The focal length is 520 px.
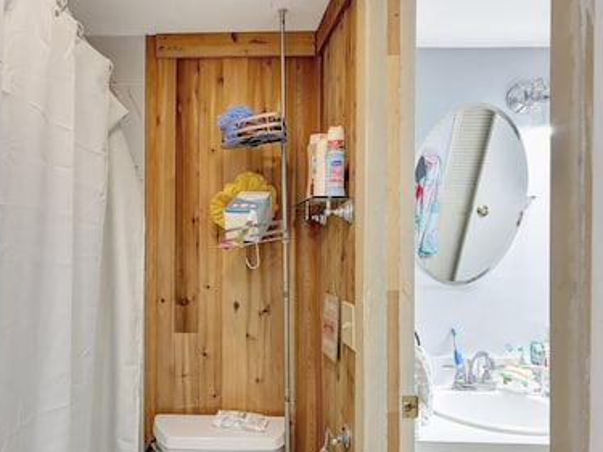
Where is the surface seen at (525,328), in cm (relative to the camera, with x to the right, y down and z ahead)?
(82, 39, 207)

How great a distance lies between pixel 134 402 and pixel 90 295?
0.49 meters

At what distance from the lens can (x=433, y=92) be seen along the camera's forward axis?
213 cm

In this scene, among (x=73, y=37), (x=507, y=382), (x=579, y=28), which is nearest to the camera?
(x=579, y=28)

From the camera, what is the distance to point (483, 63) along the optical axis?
215 cm

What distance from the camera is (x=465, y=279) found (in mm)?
2078

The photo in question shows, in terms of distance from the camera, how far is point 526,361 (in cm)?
201

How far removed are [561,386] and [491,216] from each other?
1.63 metres

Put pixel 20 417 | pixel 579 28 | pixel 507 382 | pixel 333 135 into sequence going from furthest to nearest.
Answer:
pixel 507 382, pixel 333 135, pixel 20 417, pixel 579 28

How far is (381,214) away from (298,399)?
98 centimetres

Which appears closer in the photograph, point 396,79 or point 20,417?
point 20,417

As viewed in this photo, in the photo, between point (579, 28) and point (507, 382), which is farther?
point (507, 382)

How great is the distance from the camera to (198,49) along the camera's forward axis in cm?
205

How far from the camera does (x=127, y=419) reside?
1.69m

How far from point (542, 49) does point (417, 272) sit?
37.3 inches

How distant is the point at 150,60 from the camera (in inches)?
80.0

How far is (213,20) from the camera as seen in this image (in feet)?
6.35

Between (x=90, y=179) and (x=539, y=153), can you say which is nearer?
(x=90, y=179)

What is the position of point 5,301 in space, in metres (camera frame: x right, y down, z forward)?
(-0.60, 0.15, 0.97)

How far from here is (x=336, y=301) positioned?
1722 mm

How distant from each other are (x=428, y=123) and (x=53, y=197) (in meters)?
1.45

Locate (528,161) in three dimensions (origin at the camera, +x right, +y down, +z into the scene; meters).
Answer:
(0.84, -0.23, 2.14)

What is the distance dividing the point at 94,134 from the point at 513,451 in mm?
1520
